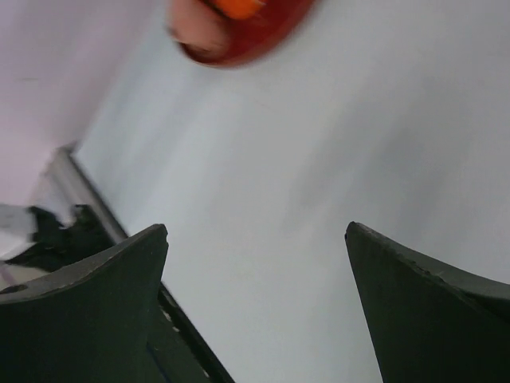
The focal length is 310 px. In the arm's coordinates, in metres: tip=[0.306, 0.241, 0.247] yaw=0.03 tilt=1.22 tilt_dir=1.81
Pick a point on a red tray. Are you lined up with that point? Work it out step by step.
Red tray: pixel (259, 33)
Spot straight below the gripper: (359, 254)
Error right in the image ~ -0.118 m
Error up in the image ~ 0.338 m
Image right, in the arm's axes = (cos(yaw), sin(yaw)) = (cos(0.03), sin(0.03)) = (1.000, 0.030)
Image up, in the arm's axes = (-sin(yaw), cos(yaw)) = (-0.030, 1.000)
Move = error right * image right + error up * image up = -0.118 * (1.000, 0.030) + 0.338 * (-0.030, 1.000) = (-0.128, 0.334) m
New position = tip + move = (0.306, 0.241) + (-0.128, 0.334) = (0.178, 0.575) m
Length of the move = sqrt((-0.128)**2 + 0.334**2) = 0.358 m
Lined up (within 0.02 m)? 0.358 >= 0.02, so no
